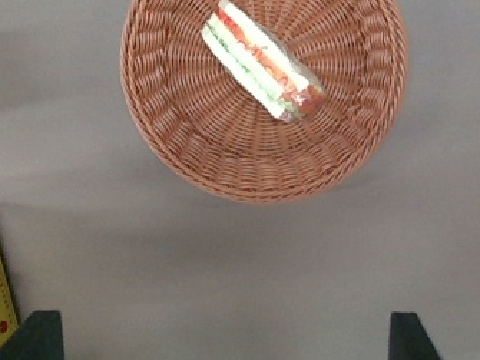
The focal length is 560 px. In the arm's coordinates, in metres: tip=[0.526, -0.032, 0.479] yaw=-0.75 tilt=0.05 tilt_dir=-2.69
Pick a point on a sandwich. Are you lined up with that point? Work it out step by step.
Sandwich: pixel (261, 62)
Where the gripper would land: (265, 100)
Error right in the image ≈ -0.001 m
Error up in the image ≈ 0.050 m
Image right, in the arm's axes = (cos(yaw), sin(yaw)) = (cos(-0.75), sin(-0.75)) = (0.732, -0.682)
Image up, in the arm's axes = (-sin(yaw), cos(yaw)) = (0.682, 0.732)
Move = error right * image right + error up * image up = -0.001 * (0.732, -0.682) + 0.050 * (0.682, 0.732) = (0.033, 0.037) m
Target = tip + move = (0.526, -0.032) + (0.033, 0.037) = (0.559, 0.005) m
Distance to move = sqrt(0.033^2 + 0.037^2) = 0.050 m
Lined up (within 0.02 m)? 0.050 >= 0.02, so no
